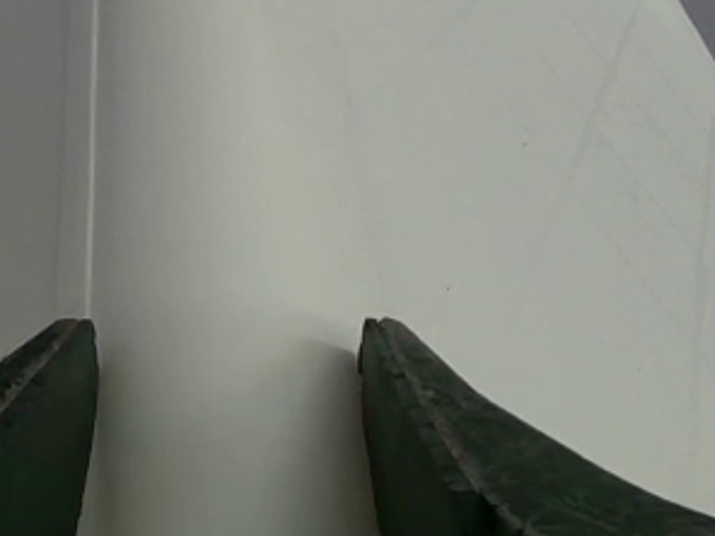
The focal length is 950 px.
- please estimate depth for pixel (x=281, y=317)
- Estimated at 5.7 in.
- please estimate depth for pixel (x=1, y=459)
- Estimated at 3.7 in.
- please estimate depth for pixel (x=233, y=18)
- Estimated at 7.0 in.
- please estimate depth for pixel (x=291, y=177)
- Estimated at 6.4 in.
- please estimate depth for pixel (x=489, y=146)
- Estimated at 9.1 in.
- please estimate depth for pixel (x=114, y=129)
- Estimated at 6.2 in.
